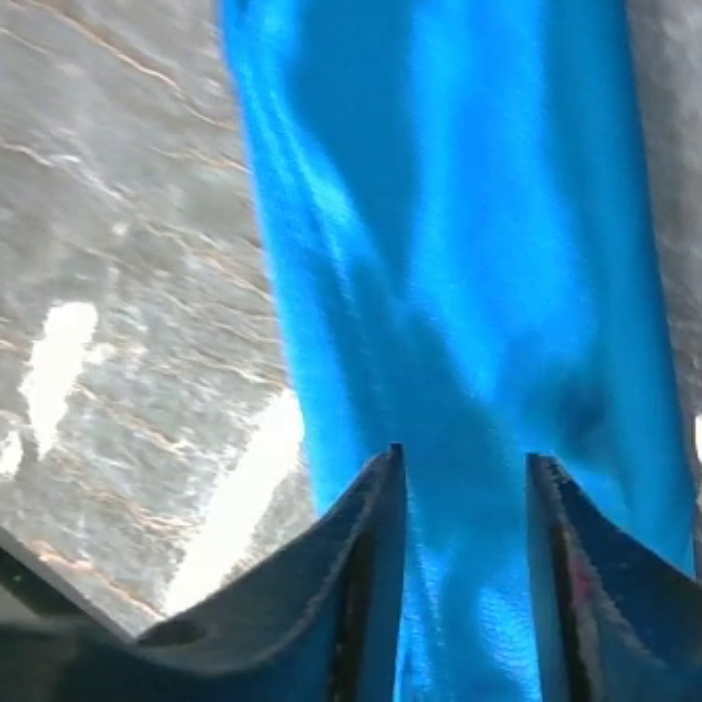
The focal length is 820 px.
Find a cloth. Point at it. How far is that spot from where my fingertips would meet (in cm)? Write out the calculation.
Where the fingertips would meet: at (464, 474), depth ≈ 14.9 cm
Cloth: at (425, 32), depth ≈ 14.9 cm
Forward = object depth − fingertip depth = 14.9 − 14.9 = 0.0 cm
Right of the fingertips ≈ -0.7 cm
Down from the fingertips ≈ -8.0 cm
Distance = √(forward² + right² + down²) = √(0.0² + (-0.7)² + (-8.0)²) = 8.0 cm
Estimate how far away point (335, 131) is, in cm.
16.0
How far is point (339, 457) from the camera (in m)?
0.18
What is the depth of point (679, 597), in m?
0.08
